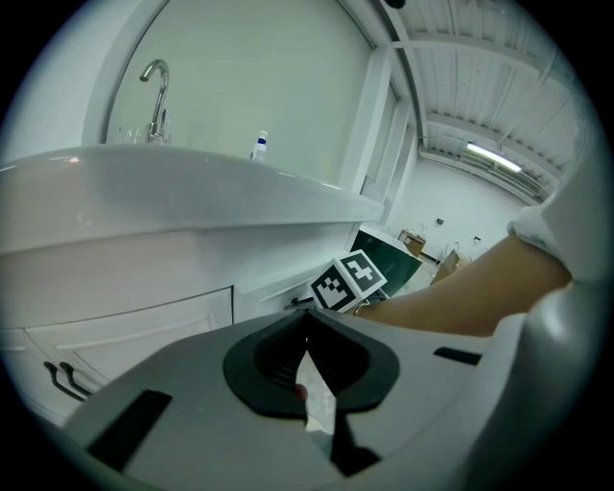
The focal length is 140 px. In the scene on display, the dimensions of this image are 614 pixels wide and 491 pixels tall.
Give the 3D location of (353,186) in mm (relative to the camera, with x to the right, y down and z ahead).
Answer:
(425, -508, 1204)

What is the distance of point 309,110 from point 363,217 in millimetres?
899

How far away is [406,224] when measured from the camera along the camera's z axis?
3383mm

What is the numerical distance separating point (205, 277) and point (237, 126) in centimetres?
71.4

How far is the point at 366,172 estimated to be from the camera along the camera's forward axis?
4.109ft

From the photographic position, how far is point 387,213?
8.580 ft

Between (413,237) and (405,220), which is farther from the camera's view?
(405,220)

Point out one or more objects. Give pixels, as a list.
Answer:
- black handle [54,373]

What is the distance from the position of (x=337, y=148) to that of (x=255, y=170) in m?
1.241

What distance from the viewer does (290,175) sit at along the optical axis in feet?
0.362

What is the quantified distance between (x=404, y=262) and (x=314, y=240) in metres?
0.480

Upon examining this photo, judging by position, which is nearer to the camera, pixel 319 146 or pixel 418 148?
pixel 319 146

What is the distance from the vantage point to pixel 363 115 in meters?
0.986

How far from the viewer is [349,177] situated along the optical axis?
119.5 centimetres

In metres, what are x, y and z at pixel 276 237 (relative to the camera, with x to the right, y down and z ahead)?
(-0.037, -0.008, 0.180)

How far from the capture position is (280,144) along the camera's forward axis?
710mm

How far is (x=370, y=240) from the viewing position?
52.1cm

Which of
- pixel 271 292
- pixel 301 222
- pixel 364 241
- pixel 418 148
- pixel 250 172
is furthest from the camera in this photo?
pixel 418 148
